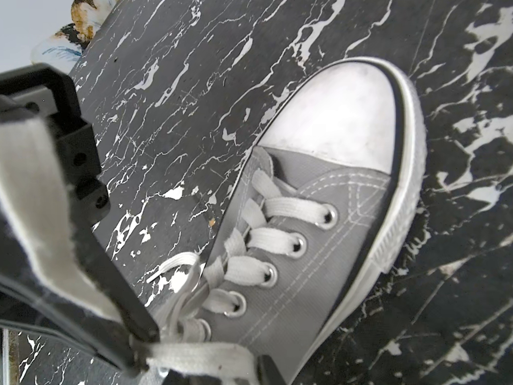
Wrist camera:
I'd like the distance from the camera to the shoe @ (320, 214).
Answer:
Its depth is about 10.8 cm.
Depth to the white toe cap, please.
Answer:
Estimated at 11.9 cm.
Quick check: the white toe cap wider than 2 cm? Answer yes or no.
Answer:
yes
